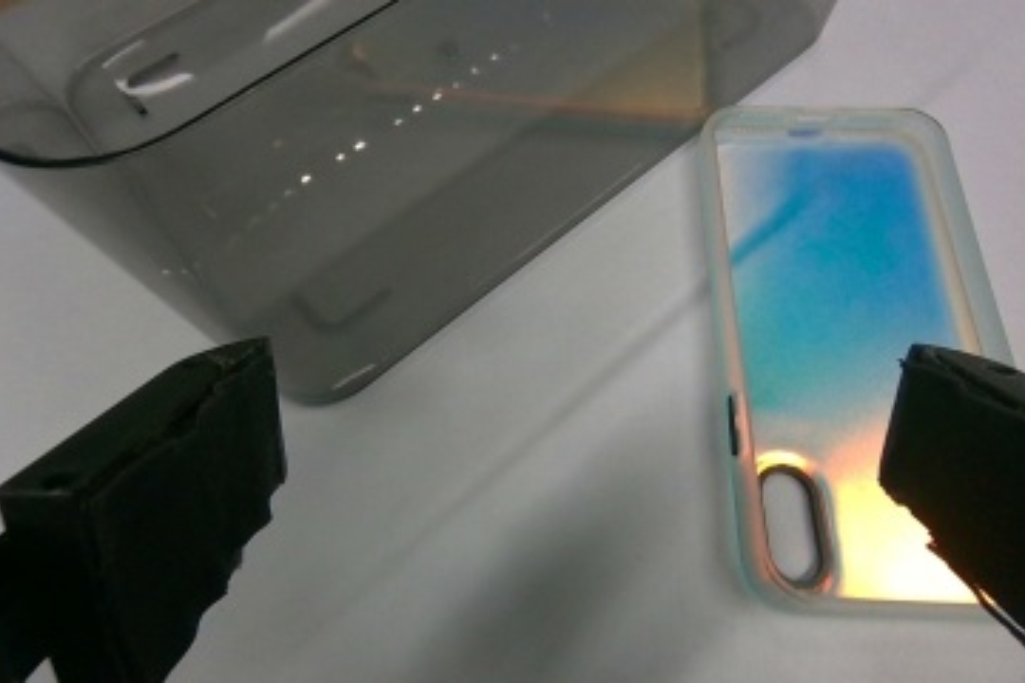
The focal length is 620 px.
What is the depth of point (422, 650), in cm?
14.2
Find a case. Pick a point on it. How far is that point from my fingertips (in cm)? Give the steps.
Where the fingertips would meet: pixel (576, 383), depth ≈ 11.4 cm
Case: pixel (849, 268), depth ≈ 17.9 cm
Forward = object depth - fingertip depth = 17.9 - 11.4 = 6.5 cm
Right of the fingertips ≈ 8.5 cm
Down from the fingertips ≈ -2.9 cm
Distance = √(forward² + right² + down²) = √(6.5² + 8.5² + (-2.9)²) = 11.1 cm
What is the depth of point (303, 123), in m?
0.093
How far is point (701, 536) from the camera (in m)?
0.150
